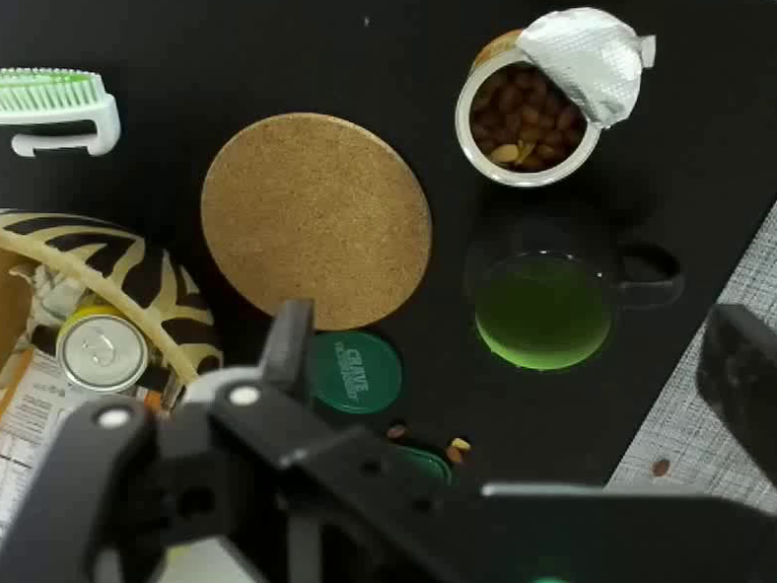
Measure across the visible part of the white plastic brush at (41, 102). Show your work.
Actual size: about 6.2 cm
Opposite edges: (41, 68), (41, 150)
Size in pixels = 150 - 68 = 82 px
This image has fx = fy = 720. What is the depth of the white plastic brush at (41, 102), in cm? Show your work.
Depth = focal length * actual size / size in pixels = 720 * 6.2 / 82 = 54.4 cm
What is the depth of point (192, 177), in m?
0.559
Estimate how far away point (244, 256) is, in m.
0.578
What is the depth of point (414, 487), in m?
0.088
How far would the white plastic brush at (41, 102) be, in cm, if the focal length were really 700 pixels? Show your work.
Depth = focal length * actual size / size in pixels = 700 * 6.2 / 82 = 52.9 cm
